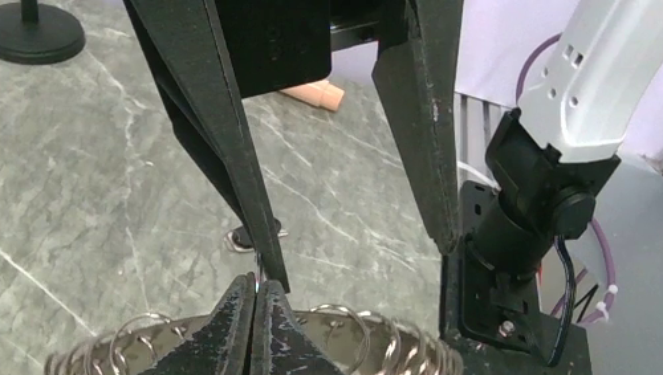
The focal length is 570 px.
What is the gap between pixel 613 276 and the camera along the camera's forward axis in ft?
1.849

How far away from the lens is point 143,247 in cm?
44.3

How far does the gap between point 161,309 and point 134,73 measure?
0.311 meters

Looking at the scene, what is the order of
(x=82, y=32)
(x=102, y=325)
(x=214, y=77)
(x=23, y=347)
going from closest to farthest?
(x=214, y=77), (x=23, y=347), (x=102, y=325), (x=82, y=32)

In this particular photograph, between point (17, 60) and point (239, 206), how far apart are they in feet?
1.723

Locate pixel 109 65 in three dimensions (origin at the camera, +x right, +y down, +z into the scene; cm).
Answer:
(-24.2, -13.2, 61.1)

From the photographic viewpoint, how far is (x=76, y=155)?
1.630ft

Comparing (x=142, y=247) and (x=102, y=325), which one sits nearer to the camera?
(x=102, y=325)

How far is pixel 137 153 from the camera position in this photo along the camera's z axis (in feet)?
1.710

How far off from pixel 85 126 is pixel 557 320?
461 mm

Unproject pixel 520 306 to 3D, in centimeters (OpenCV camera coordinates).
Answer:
(15.7, 10.1, 48.9)

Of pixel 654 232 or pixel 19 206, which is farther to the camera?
pixel 654 232

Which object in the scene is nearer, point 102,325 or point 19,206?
point 102,325

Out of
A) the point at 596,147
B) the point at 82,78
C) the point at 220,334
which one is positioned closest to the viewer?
the point at 220,334

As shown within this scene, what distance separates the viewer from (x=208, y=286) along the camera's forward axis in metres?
0.431

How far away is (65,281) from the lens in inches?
15.71

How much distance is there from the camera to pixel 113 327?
383 millimetres

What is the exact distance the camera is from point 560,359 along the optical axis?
1.529 feet

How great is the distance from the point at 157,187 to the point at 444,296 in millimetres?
267

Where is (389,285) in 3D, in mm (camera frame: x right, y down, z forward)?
(48, 83, 485)

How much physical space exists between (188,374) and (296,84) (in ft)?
0.447

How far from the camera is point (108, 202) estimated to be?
0.467 m

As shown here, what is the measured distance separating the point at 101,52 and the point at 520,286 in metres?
0.497
